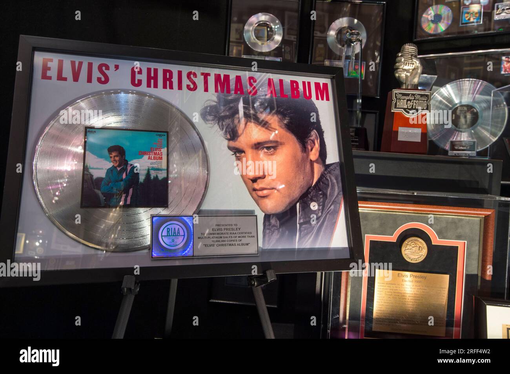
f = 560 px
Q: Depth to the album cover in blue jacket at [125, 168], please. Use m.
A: approximately 1.03 meters
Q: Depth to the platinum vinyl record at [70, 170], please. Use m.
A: approximately 1.01 meters
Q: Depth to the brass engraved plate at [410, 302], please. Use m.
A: approximately 1.29 meters
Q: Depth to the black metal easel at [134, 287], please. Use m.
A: approximately 1.01 meters
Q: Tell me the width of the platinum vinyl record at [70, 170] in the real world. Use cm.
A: approximately 30 centimeters
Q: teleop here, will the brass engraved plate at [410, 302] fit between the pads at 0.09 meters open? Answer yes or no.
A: no
